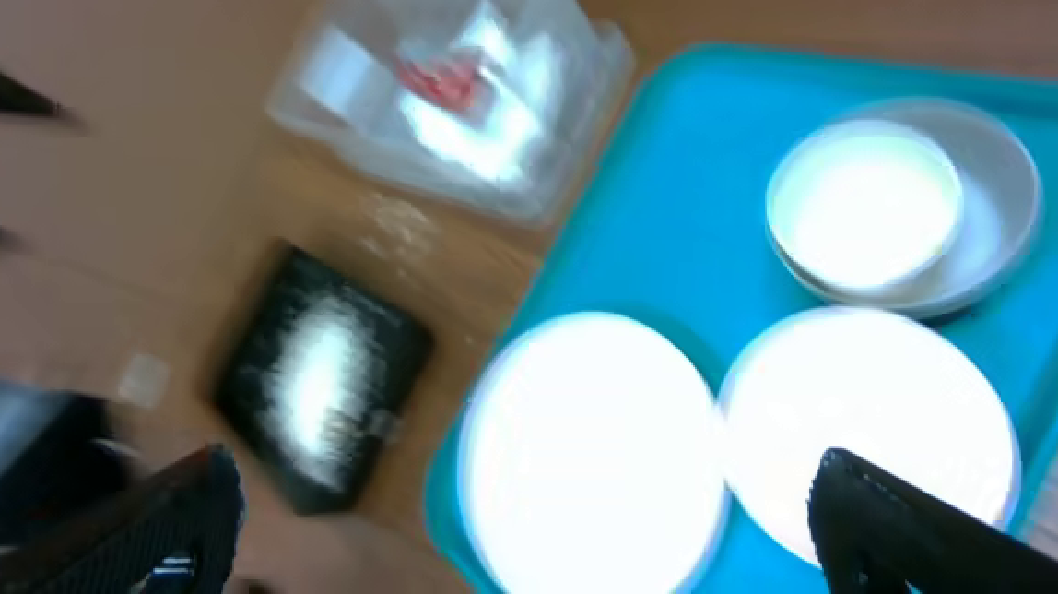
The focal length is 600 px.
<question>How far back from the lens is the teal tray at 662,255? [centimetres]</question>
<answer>The camera is 41 cm from the teal tray at 662,255.</answer>
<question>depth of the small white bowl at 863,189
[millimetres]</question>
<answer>Maybe 264 mm.</answer>
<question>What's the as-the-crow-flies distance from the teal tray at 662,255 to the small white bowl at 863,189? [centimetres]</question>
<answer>That's roughly 16 cm.</answer>
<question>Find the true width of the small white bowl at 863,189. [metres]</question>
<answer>0.08 m, roughly.</answer>
